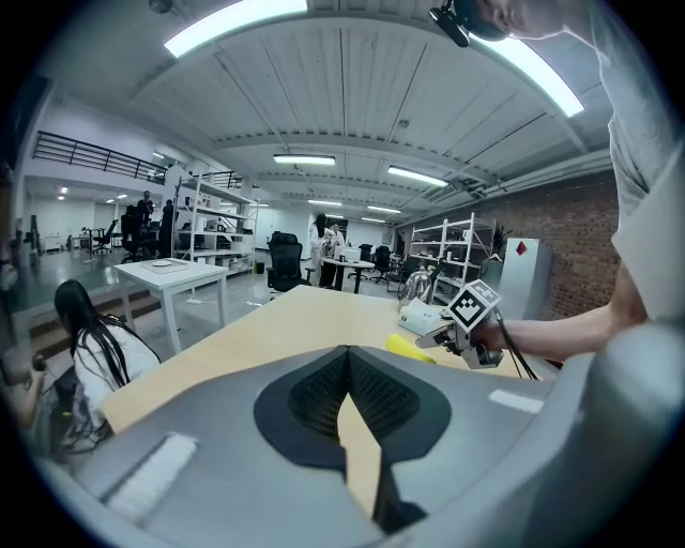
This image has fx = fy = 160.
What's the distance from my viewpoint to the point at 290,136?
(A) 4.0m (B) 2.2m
B
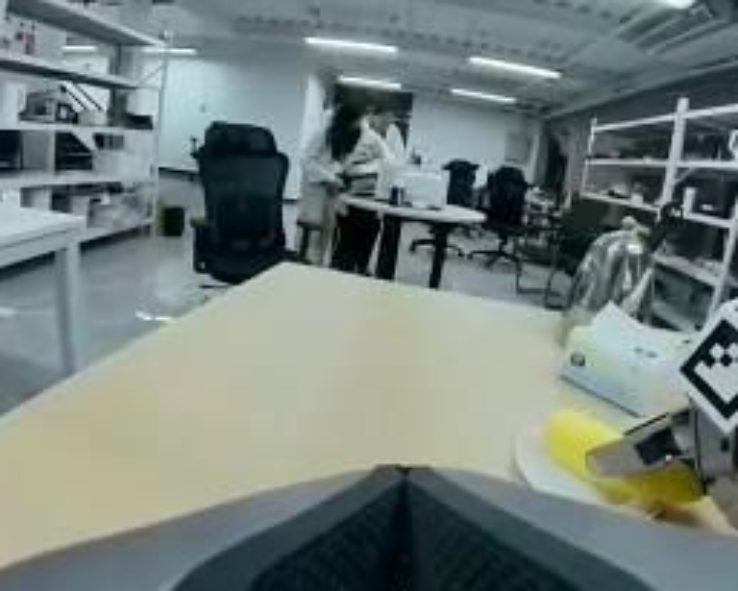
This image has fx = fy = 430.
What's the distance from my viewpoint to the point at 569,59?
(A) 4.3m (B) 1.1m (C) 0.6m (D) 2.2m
A
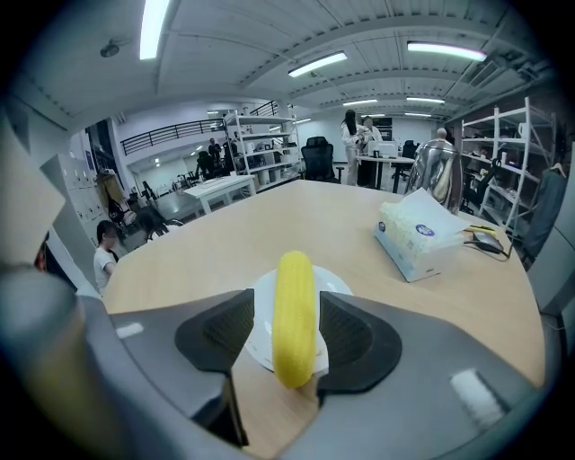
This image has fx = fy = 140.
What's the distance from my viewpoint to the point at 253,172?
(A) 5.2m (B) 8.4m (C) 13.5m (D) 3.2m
D
